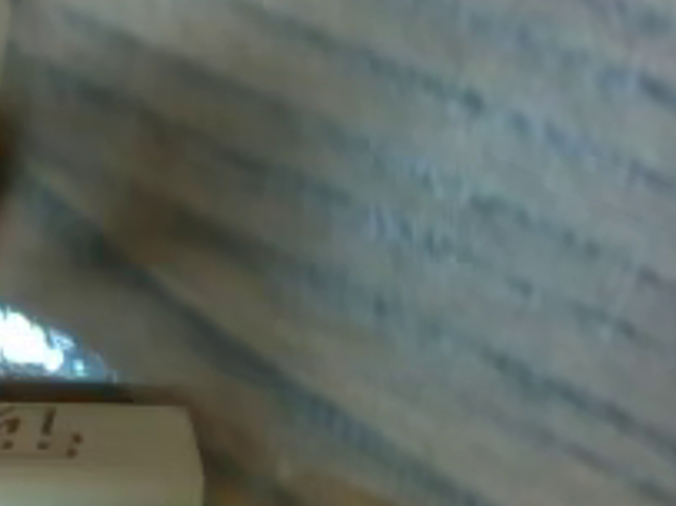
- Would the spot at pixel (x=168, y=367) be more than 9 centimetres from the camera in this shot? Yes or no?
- Yes.
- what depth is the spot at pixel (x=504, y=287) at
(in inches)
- Maybe 4.7 inches.
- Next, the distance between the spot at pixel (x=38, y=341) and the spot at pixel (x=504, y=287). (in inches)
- It's about 1.9 inches.
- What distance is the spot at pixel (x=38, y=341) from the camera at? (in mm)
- Looks like 112 millimetres.
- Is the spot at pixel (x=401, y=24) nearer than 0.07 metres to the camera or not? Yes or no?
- No.
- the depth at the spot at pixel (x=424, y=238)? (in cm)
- Approximately 11.7 centimetres.
